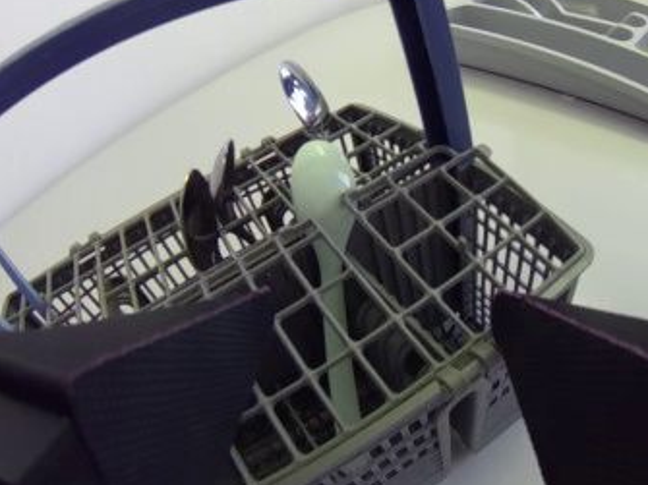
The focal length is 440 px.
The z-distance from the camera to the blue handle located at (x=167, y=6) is 8 centimeters.
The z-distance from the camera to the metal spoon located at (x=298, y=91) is 20 centimeters.
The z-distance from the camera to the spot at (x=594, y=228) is 27 centimeters.
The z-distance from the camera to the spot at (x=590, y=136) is 33 centimeters.
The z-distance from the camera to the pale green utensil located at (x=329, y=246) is 15 centimeters.
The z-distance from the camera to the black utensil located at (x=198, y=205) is 17 centimeters.
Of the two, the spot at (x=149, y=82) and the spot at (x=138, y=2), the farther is the spot at (x=149, y=82).
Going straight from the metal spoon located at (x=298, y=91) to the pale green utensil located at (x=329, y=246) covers 9 centimeters.
